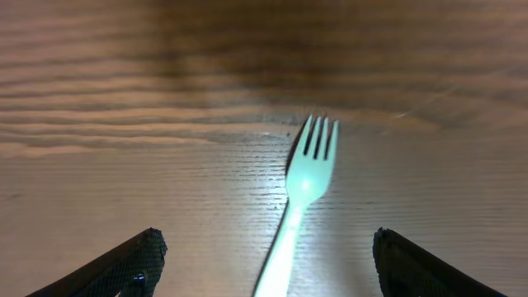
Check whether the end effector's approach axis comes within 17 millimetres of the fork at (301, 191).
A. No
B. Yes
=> A. No
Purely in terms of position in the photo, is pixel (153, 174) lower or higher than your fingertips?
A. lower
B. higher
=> B. higher
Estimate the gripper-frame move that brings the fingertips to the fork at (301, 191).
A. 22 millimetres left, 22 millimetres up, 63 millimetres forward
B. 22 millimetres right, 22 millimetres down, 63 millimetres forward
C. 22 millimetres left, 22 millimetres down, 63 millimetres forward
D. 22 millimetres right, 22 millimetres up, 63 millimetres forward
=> B. 22 millimetres right, 22 millimetres down, 63 millimetres forward
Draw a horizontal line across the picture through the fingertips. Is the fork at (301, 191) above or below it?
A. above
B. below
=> A. above
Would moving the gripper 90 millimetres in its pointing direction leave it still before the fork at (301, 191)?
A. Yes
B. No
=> B. No
